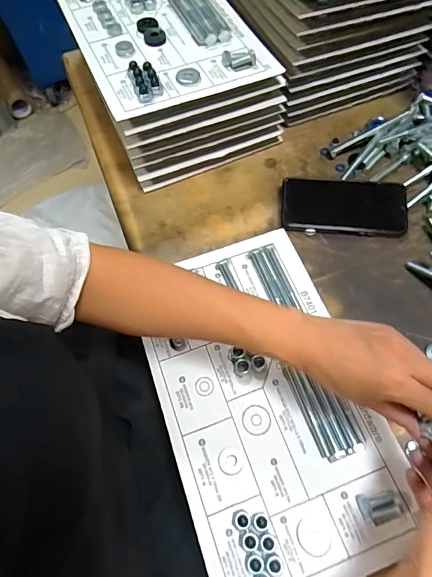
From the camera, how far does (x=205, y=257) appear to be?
530 mm

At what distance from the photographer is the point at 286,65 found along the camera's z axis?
1.767 ft

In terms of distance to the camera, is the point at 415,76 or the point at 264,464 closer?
the point at 264,464

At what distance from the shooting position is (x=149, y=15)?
57.7 cm

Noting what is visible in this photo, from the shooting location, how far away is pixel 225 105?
522 mm

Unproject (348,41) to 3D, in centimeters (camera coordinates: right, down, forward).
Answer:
(17.9, -33.3, 54.6)

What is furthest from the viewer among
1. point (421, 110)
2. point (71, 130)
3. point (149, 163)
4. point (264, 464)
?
point (71, 130)

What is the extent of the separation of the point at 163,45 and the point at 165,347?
0.405 metres

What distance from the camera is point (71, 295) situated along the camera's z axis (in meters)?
0.355

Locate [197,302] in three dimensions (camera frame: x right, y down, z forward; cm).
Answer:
(-1.6, 1.2, 35.7)

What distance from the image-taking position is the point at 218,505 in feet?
1.326

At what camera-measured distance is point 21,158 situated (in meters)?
1.583

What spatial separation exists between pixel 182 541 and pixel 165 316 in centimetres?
26.8

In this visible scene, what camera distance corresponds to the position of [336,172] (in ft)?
1.960

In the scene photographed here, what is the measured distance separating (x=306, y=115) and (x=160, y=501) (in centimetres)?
57.2

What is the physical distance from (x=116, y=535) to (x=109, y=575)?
0.027 m

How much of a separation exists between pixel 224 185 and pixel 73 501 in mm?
447

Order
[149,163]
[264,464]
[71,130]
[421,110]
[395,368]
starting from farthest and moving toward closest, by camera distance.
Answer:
[71,130], [421,110], [149,163], [264,464], [395,368]

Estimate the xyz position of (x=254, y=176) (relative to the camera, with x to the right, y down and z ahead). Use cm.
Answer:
(5.6, -16.5, 59.6)

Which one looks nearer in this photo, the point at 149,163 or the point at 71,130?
the point at 149,163

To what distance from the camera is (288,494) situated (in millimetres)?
409

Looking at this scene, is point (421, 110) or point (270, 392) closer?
point (270, 392)

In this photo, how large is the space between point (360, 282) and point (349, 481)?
0.233 metres
